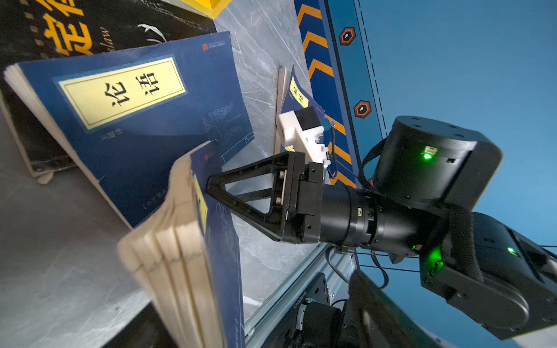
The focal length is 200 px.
(1) To slide the book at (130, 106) toward the centre of the photo, which side of it should you push on, left or right?
Solution: left
(2) Does moving the book to the image centre require increasing its x-coordinate?
Solution: yes
